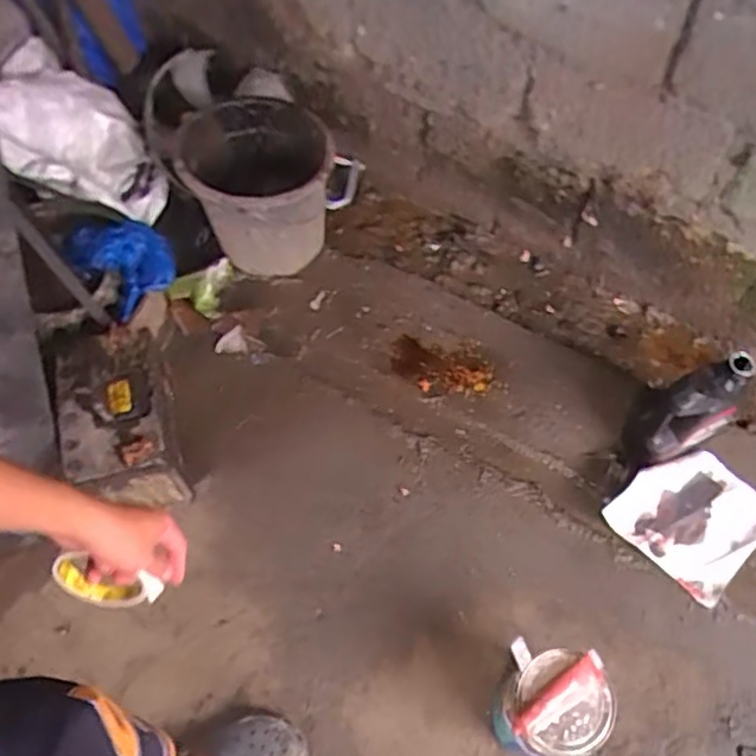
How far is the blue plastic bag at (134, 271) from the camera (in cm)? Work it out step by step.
Edges: (68, 235), (132, 315)
Real size ~ 20.5 cm
Size in the image = sqrt((132 - 68)**2 + (315 - 235)**2) = 102 px
Focal length ~ 690 px
Depth = focal length * real size / size in the image = 690 * 20.5 / 102 = 138.7 cm
